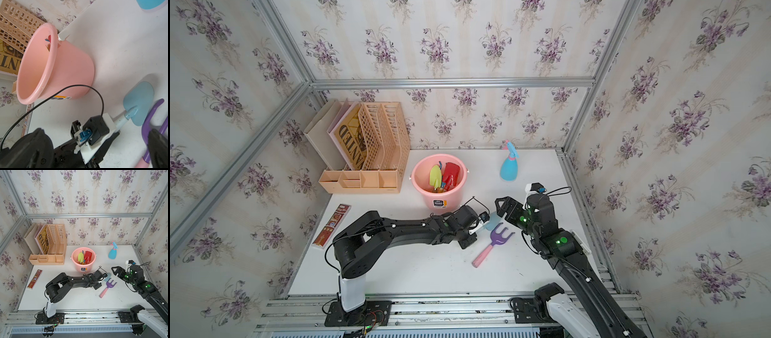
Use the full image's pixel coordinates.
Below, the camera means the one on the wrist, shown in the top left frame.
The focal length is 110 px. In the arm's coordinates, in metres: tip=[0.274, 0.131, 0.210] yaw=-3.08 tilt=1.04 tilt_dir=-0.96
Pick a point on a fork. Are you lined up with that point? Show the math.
Fork: pixel (167, 123)
Spot straight below the gripper: (159, 124)
Offset right in the picture ~ 0.018 m
Offset up in the picture ~ 0.003 m
Picture right, in the arm's axes = (cos(yaw), sin(yaw)) = (cos(-3.08), sin(-3.08)) = (-0.998, -0.062)
Picture up, in the arm's axes = (-sin(yaw), cos(yaw)) = (0.062, -0.998)
Move = offset right * picture right + offset up * picture up = 0.018 * (-0.998, -0.062) + 0.003 * (0.062, -0.998) = (-0.018, -0.004) m
Goal = tip + move = (0.274, 0.131) + (-0.018, -0.004) = (0.256, 0.127) m
Distance to move = sqrt((-0.018)**2 + (-0.004)**2) = 0.018 m
Lined up (within 0.02 m)? 0.018 < 0.02, so yes
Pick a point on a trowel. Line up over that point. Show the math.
Trowel: pixel (138, 102)
Spot straight below the gripper: (159, 124)
Offset right in the picture ~ -0.035 m
Offset up in the picture ~ 0.043 m
Picture right, in the arm's axes = (cos(yaw), sin(yaw)) = (cos(-3.08), sin(-3.08)) = (-0.998, -0.062)
Picture up, in the arm's axes = (-sin(yaw), cos(yaw)) = (0.062, -0.998)
Move = offset right * picture right + offset up * picture up = -0.035 * (-0.998, -0.062) + 0.043 * (0.062, -0.998) = (0.038, -0.041) m
Goal = tip + move = (0.274, 0.131) + (0.038, -0.041) = (0.312, 0.090) m
Distance to move = sqrt(0.038**2 + (-0.041)**2) = 0.056 m
Lined up already (within 0.02 m)? 0.056 >= 0.02, so no
